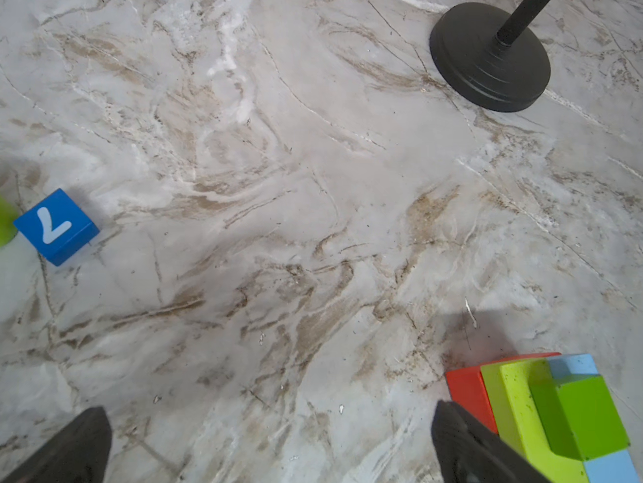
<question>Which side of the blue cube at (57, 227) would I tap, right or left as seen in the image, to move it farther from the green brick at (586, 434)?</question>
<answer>right</answer>
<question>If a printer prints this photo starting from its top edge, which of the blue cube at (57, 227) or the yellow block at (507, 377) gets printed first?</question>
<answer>the blue cube</answer>
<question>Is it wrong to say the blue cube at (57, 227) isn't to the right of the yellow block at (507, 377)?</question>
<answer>no</answer>
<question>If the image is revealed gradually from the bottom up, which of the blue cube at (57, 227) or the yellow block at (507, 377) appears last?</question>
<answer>the blue cube</answer>
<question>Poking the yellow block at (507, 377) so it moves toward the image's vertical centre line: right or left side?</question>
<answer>right</answer>
